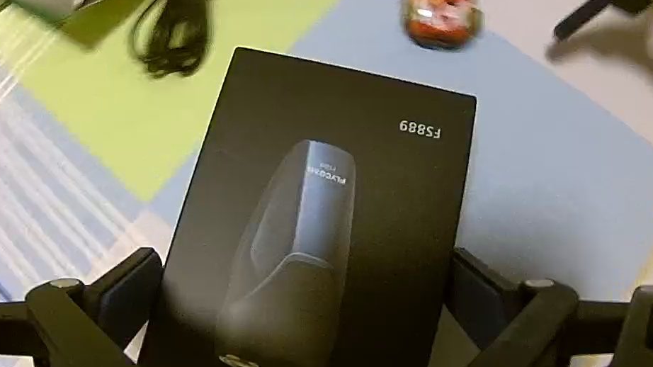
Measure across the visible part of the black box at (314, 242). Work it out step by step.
Real size ~ 7.5 cm
Edge pixels: (181, 212), (447, 272)
Size in pixels = sqrt((447 - 181)**2 + (272 - 212)**2) = 273 px
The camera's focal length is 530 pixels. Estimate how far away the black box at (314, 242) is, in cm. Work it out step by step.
Distance from the camera = focal length * real size / size in pixels = 530 * 7.5 / 273 = 14.6 cm
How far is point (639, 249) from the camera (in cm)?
17.6
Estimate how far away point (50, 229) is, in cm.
19.9
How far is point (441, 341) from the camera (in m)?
0.171
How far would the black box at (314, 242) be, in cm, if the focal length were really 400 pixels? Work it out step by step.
Distance from the camera = focal length * real size / size in pixels = 400 * 7.5 / 273 = 11.0 cm
